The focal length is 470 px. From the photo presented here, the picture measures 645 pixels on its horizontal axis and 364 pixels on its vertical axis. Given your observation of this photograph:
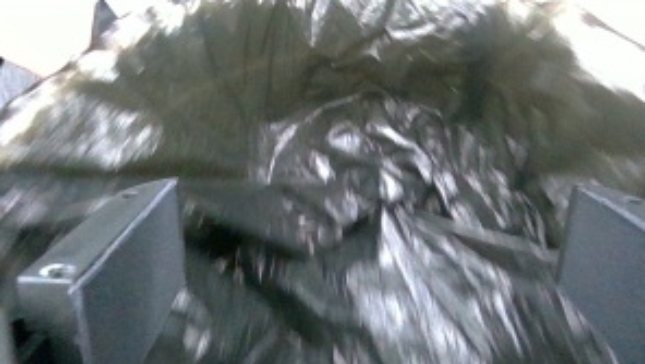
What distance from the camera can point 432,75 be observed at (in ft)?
0.576

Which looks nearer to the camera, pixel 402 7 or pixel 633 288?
pixel 633 288

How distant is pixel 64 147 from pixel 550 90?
0.505ft

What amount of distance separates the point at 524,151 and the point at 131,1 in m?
0.194

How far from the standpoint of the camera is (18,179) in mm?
125

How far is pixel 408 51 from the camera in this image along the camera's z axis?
168 mm

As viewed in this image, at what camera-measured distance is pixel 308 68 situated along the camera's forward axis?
174 mm

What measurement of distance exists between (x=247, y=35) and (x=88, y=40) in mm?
170

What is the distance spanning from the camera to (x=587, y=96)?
0.150 m

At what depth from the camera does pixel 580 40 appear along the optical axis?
147 mm

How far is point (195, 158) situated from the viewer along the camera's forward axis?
168 millimetres

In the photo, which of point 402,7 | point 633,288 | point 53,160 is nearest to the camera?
point 633,288

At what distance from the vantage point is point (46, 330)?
0.064m

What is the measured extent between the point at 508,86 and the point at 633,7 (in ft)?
1.185

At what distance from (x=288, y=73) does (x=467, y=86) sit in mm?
67

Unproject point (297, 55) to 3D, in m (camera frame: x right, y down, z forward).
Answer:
(-0.009, -0.046, 0.170)

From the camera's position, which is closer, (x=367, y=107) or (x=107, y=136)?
(x=107, y=136)

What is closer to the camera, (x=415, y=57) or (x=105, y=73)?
(x=105, y=73)

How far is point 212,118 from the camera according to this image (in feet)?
0.556

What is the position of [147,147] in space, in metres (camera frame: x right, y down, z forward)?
(-0.056, -0.011, 0.151)

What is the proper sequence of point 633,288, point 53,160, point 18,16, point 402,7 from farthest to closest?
point 18,16 > point 402,7 > point 53,160 > point 633,288

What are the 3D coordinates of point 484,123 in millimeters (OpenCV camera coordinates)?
(63, -23, 183)

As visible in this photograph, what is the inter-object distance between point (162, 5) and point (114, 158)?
5.1 centimetres
